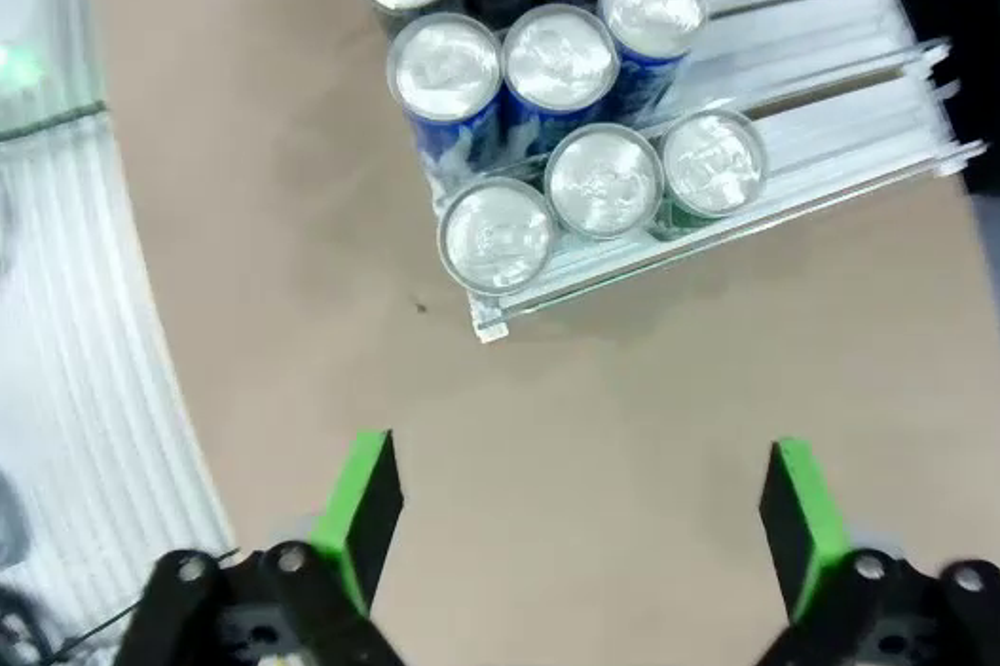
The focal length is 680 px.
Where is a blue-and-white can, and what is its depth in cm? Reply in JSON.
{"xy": [558, 52], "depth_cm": 30.4}
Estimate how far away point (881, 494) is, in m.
0.449
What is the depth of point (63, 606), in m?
0.513
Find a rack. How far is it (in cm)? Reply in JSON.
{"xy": [807, 48], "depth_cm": 45.8}
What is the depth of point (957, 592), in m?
0.080
